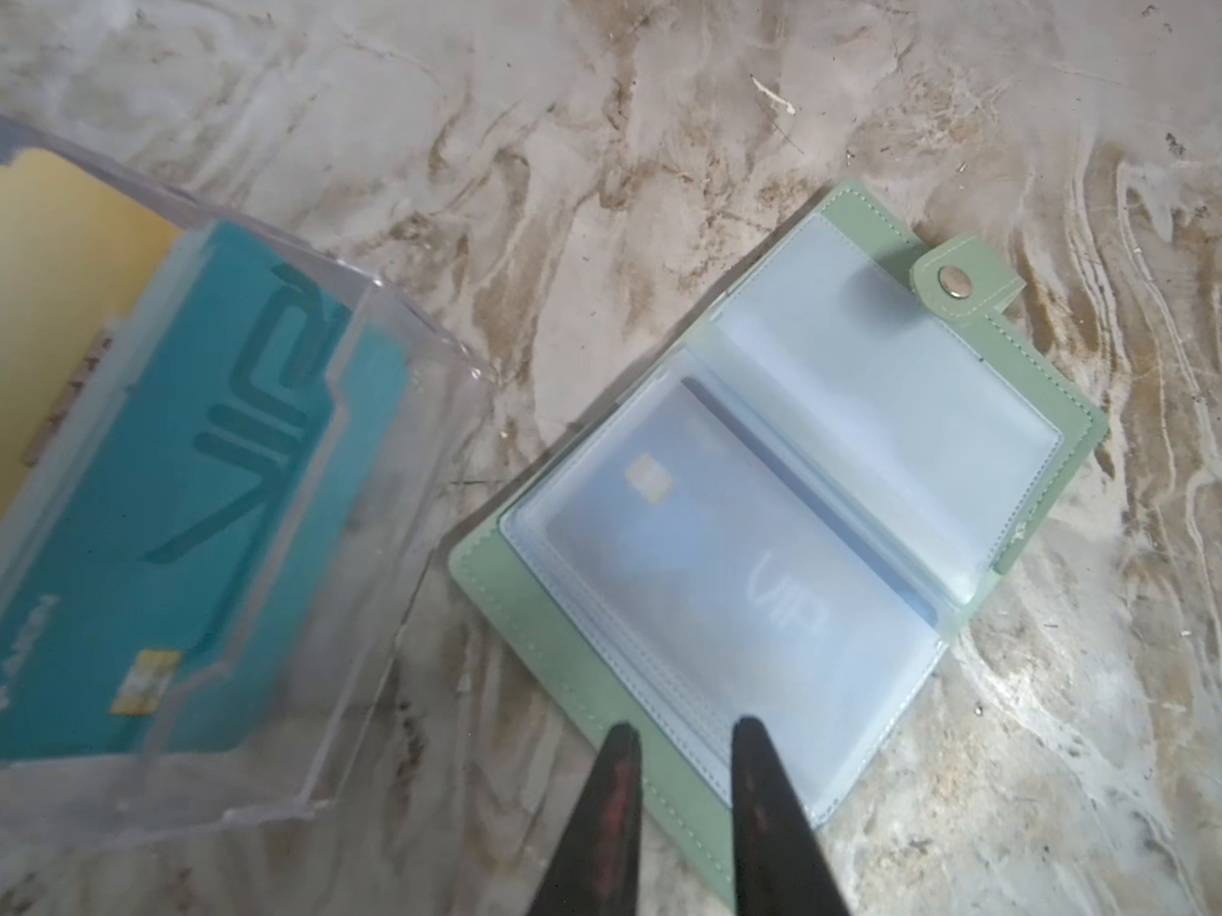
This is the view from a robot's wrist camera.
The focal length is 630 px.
Please work out how wide the card holder is. A rough figure will do. Maybe 98 millimeters.
When you look at this photo, can you tell me which of the two, the card holder or the table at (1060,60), is positioned farther away from the camera that took it? The table lies farther out.
how big is the card holder lengthwise
A rough figure will do. Looks like 158 millimeters.
